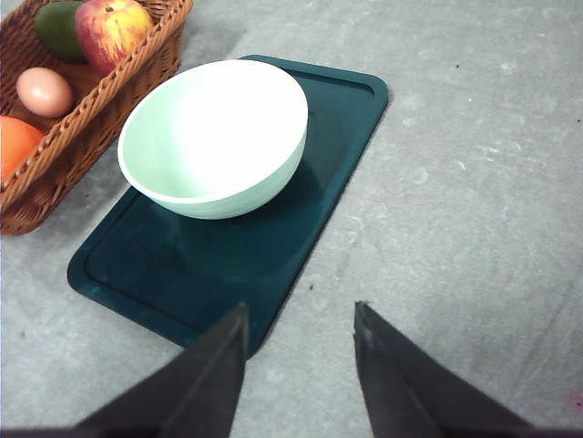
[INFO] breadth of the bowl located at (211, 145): 13.1 centimetres
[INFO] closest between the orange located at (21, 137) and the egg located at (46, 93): the orange
